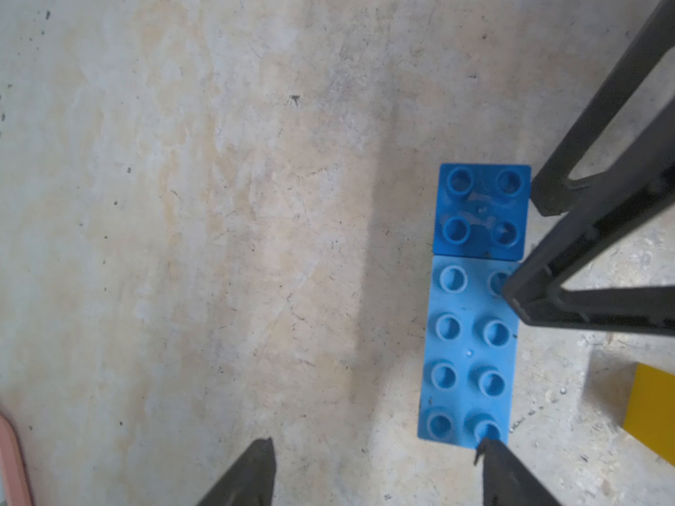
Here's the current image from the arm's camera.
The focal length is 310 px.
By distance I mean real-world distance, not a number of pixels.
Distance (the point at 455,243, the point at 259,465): 85 mm.
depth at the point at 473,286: 103 mm.
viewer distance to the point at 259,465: 81 mm.
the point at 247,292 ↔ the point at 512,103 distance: 175 mm.
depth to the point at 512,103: 156 mm.
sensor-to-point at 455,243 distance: 103 mm.
